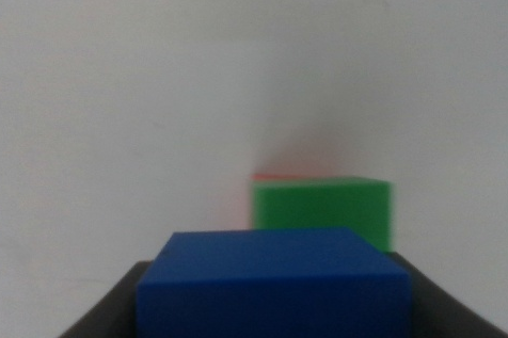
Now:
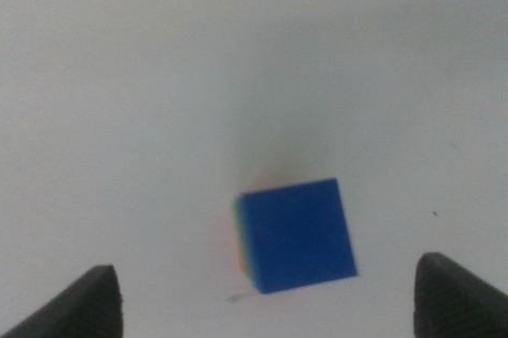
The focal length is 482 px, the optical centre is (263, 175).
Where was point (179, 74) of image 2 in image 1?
out of view
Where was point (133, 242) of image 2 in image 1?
[92, 184]
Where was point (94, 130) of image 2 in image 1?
[48, 13]
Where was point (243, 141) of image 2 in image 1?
[264, 60]
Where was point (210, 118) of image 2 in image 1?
[220, 19]
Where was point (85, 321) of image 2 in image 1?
on the gripper
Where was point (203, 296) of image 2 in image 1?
hidden
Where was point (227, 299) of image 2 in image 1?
hidden
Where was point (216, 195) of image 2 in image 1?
[215, 134]
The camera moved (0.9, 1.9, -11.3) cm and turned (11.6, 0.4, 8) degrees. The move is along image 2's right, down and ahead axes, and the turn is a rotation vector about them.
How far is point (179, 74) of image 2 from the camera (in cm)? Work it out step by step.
In image 1: out of view, so can't triangulate
Depth ≈ 39.5 cm
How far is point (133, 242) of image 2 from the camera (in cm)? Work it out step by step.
In image 1: (92, 184)
Lens distortion: small
With the camera's turn undone = (92, 184) rotated by (-11.6, -0.4, -8) degrees = (93, 308)
Parallax in y = 308 - 242 = 66 px
Pixels from centre = 308 - 175 = 133 px
Depth = (focal length · move down - pixels from centre · move ahead) / parallax = (482 · 1.9 - 133 · (-11.3)) / 66 = (915.8 - (-1502.9)) / 66 = 2418.7 / 66 = 36.6 cm
